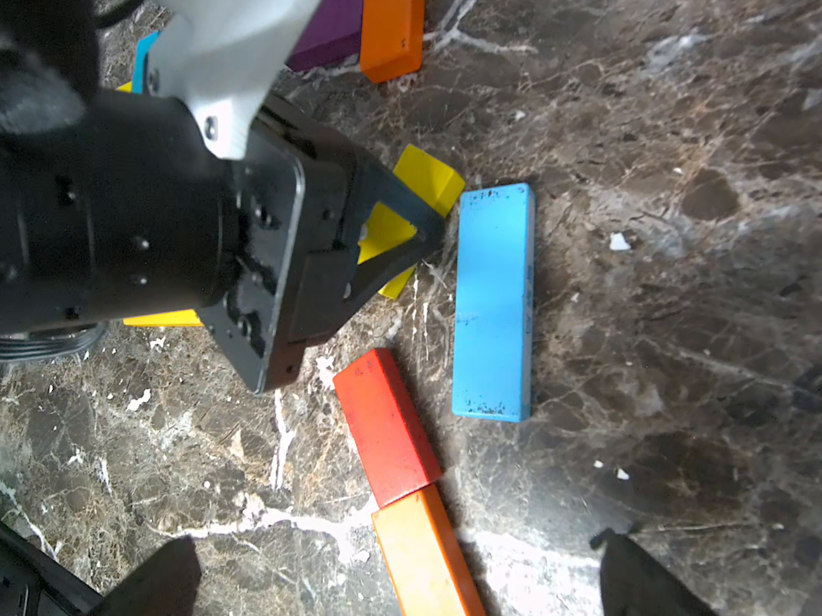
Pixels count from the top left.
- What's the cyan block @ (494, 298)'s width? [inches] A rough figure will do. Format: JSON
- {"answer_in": 1}
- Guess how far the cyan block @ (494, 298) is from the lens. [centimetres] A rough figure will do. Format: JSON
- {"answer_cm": 17}
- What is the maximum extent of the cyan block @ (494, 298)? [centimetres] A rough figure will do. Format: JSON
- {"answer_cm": 9}
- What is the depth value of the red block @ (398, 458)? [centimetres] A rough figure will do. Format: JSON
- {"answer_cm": 18}
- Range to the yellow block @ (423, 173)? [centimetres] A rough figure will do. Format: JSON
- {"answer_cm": 19}
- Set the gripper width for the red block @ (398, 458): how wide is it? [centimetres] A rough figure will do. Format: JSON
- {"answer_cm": 3}
